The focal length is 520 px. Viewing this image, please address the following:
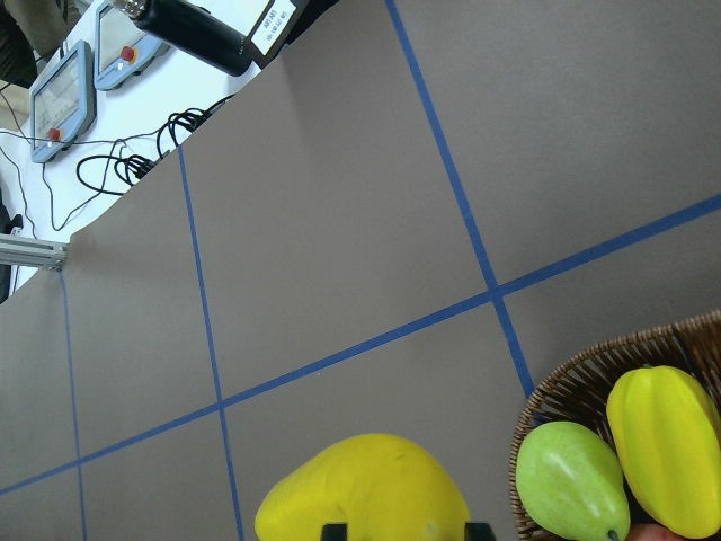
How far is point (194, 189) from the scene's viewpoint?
2.522 feet

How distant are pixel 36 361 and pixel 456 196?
3.101 ft

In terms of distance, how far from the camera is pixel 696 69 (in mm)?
392

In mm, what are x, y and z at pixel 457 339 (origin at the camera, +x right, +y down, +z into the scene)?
(91, 67, 488)

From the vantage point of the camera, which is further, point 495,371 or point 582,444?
point 495,371

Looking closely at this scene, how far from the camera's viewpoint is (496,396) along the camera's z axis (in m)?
0.46

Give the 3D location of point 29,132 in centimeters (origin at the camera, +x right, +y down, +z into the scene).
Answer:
(-91.3, -37.6, 142.8)

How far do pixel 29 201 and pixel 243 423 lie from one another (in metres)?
1.14

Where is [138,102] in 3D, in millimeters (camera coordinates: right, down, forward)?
(-472, -353, 1100)

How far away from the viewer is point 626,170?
41.5 centimetres

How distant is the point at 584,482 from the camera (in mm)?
335

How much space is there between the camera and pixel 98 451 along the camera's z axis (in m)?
0.85

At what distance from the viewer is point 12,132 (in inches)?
59.15

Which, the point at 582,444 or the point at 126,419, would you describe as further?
the point at 126,419

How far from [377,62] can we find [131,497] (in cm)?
71.3

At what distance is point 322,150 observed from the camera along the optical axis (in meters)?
0.62

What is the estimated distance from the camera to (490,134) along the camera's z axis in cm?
49.0

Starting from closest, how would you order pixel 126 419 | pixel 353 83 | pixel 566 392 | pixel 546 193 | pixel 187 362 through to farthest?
pixel 566 392 < pixel 546 193 < pixel 353 83 < pixel 187 362 < pixel 126 419

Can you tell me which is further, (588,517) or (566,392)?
(566,392)

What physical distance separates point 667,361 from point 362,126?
382 mm

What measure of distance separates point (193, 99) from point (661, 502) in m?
0.94

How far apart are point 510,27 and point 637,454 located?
38.2cm

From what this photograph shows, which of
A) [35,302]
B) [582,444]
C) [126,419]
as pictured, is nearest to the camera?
[582,444]
